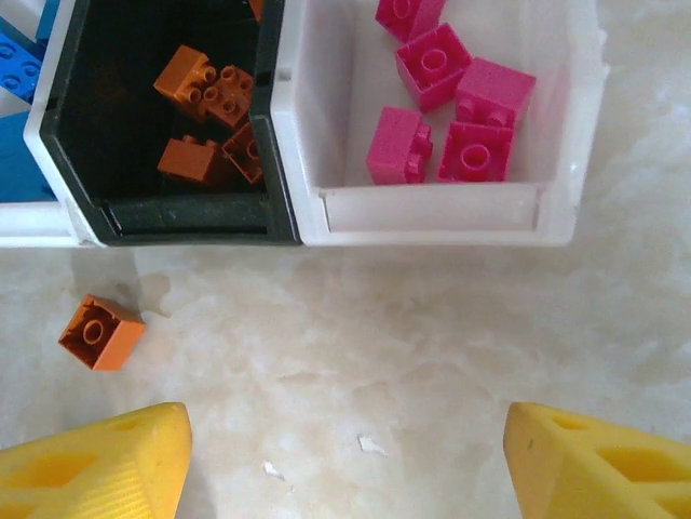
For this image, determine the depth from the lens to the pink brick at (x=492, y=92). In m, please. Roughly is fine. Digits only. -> 0.20
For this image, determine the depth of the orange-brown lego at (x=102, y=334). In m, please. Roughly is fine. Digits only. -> 0.23
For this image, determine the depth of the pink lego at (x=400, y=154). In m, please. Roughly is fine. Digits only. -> 0.20
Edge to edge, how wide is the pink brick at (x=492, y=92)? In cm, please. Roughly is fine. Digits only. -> 3
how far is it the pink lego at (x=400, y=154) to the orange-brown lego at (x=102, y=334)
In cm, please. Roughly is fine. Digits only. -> 19
